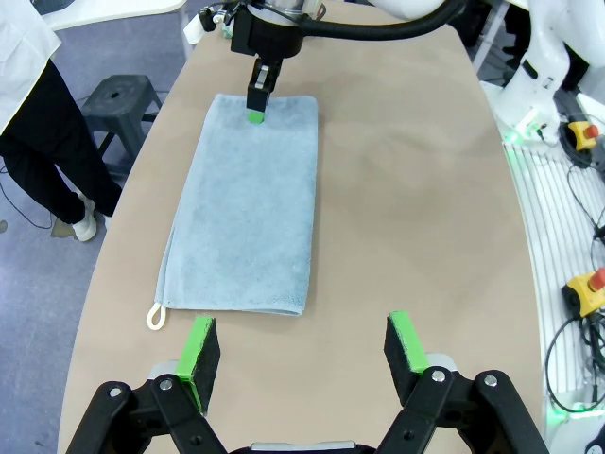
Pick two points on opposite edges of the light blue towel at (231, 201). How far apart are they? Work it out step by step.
True size ≈ 17.5 cm
Edge pixels: (181, 198), (313, 207)
Apparent size = √((313 - 181)² + (207 - 198)²) = 132 px
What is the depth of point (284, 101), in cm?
53.0
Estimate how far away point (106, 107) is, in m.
1.16
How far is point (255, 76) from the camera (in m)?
0.41
